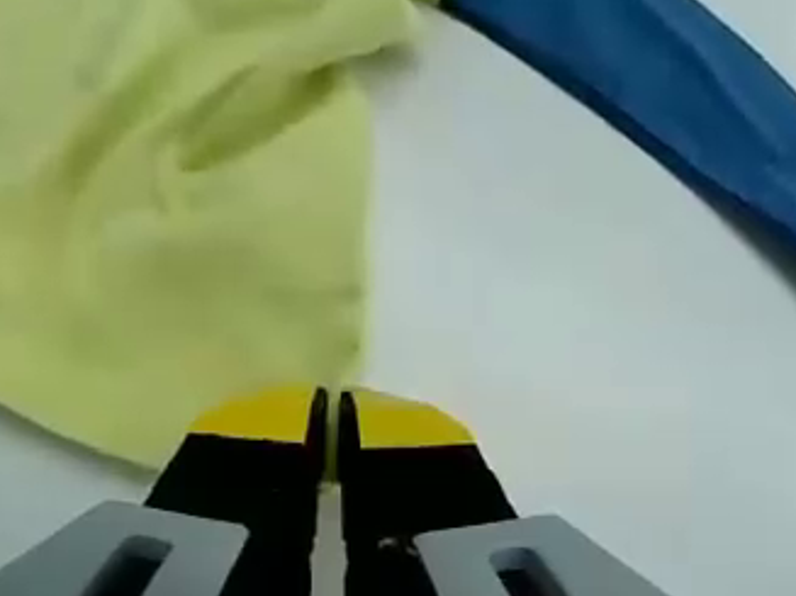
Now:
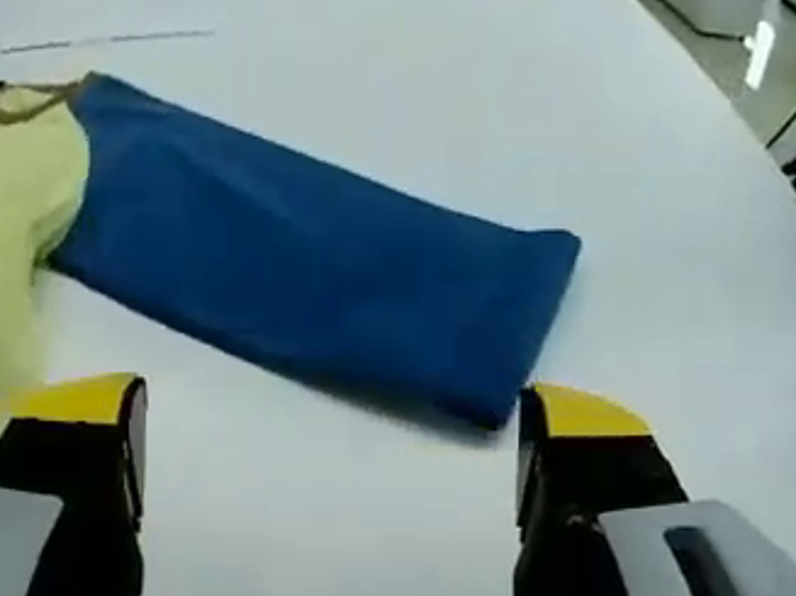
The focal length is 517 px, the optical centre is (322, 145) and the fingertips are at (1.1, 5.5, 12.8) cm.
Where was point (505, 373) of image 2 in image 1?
out of view
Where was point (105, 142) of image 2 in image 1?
out of view
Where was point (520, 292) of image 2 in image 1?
out of view
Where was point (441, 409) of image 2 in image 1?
out of view
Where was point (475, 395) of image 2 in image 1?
out of view
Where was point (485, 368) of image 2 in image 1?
out of view
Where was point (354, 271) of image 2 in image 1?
[776, 142]
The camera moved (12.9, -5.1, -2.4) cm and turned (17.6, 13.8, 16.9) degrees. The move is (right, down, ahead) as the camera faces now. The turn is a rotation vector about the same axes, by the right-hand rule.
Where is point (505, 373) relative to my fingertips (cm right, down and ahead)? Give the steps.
In image 1: out of view, so can't triangulate
Estimated depth: about 16.0 cm
Right of the camera: about 6.4 cm
Down from the camera: about 8.0 cm
Offset = (right, down, depth) - fingertips = (6.4, 8.0, 16.0) - (1.1, 5.5, 12.8) = (5.3, 2.5, 3.2) cm
Would closing now pinch that exact spot? no
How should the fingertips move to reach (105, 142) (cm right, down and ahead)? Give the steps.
In image 1: out of view, so can't triangulate
Estimated depth: about 31.6 cm
Right of the camera: about -14.1 cm
Down from the camera: about -0.2 cm
Offset = (right, down, depth) - fingertips = (-14.1, -0.2, 31.6) - (1.1, 5.5, 12.8) = (-15.2, -5.7, 18.8) cm
Would closing now pinch that exact spot? no
